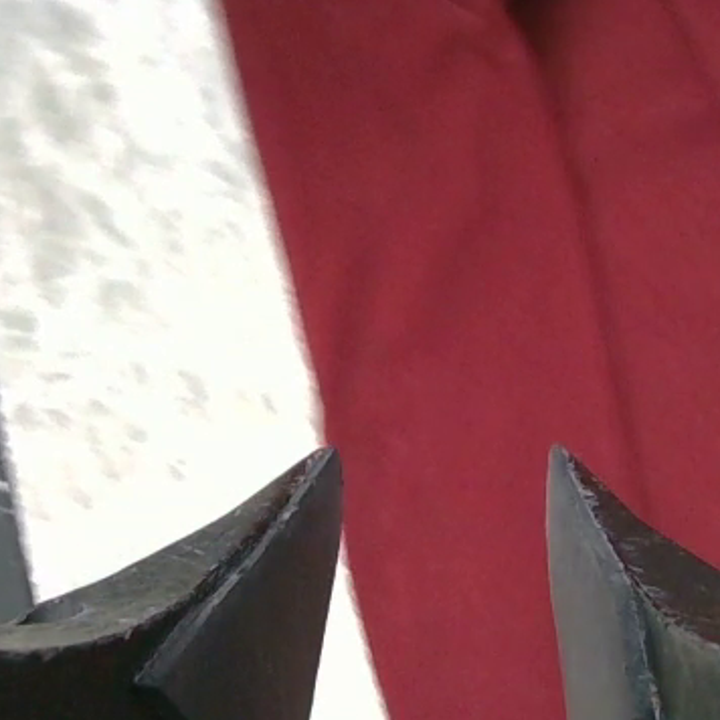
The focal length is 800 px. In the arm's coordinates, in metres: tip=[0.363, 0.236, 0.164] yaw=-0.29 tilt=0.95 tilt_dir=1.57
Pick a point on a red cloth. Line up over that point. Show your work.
Red cloth: pixel (648, 185)
Where the gripper would land: (614, 432)
Error right in the picture ≈ 0.014 m
Error up in the picture ≈ 0.088 m
Picture right, in the arm's axes = (cos(yaw), sin(yaw)) = (cos(-0.29), sin(-0.29)) = (0.958, -0.286)
Picture up, in the arm's axes = (-sin(yaw), cos(yaw)) = (0.286, 0.958)
Move = error right × picture right + error up × picture up = 0.014 × (0.958, -0.286) + 0.088 × (0.286, 0.958) = (0.039, 0.080) m
New position = tip + move = (0.363, 0.236) + (0.039, 0.080) = (0.402, 0.316) m
Distance to move = √(0.039² + 0.080²) = 0.089 m
Lined up before the move (within 0.02 m)? 0.089 ≥ 0.02, so no
